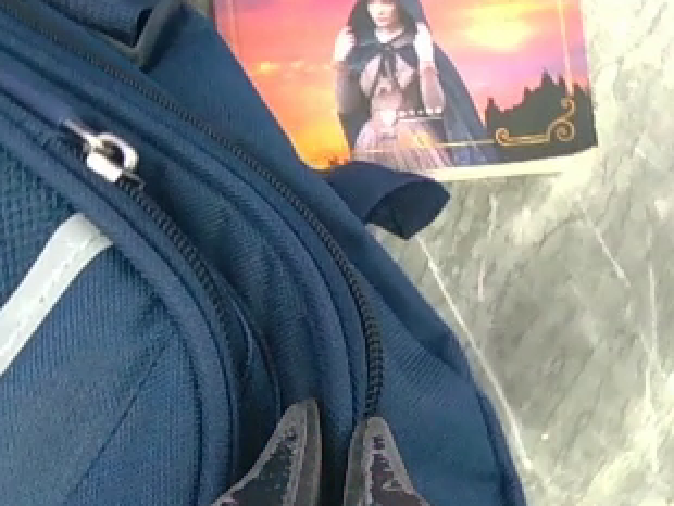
### what depth is the spot at (x=620, y=413) at
Report lengths in inches. Roughly is fine.
About 15 inches from the camera.

### Hey, which is nearer the camera, the spot at (x=170, y=448) or the spot at (x=355, y=11)?
The spot at (x=170, y=448), it seems.

### What is the depth value of the spot at (x=88, y=18) (inches)? Roughly is fine.
I'd estimate 8 inches.

### Find the distance between the spot at (x=490, y=22) and the camera. Report lengths in inches. Roughly is fine.
Approximately 14 inches.

